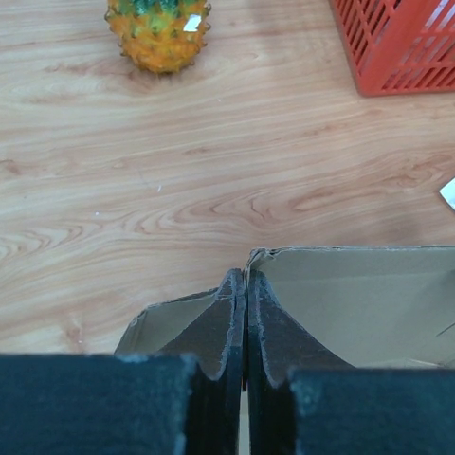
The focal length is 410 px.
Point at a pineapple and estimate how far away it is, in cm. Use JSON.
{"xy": [160, 27], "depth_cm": 37.8}
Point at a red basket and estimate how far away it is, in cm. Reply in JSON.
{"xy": [425, 45], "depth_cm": 39.9}
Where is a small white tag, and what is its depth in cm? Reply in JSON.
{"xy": [191, 27], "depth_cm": 39.6}
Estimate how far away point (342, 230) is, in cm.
42.3
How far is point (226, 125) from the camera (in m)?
0.445
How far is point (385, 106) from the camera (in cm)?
48.5
